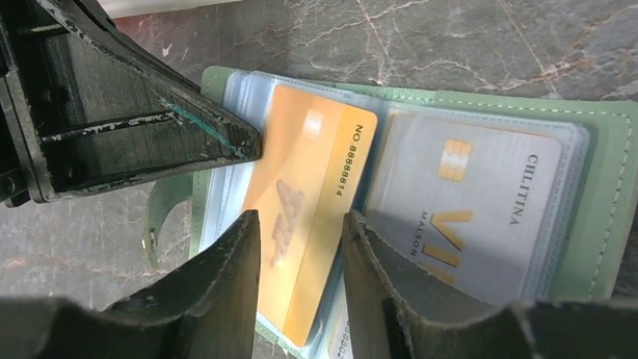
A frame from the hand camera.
Operator: How far is the grey VIP card at (466, 176) from where the picture was taken? Roughly is fine.
Robot: Roughly 13 centimeters from the viewpoint.
Operator: Relative to where the hand is now, is the grey VIP card at (466, 176) left or right?
Robot: right
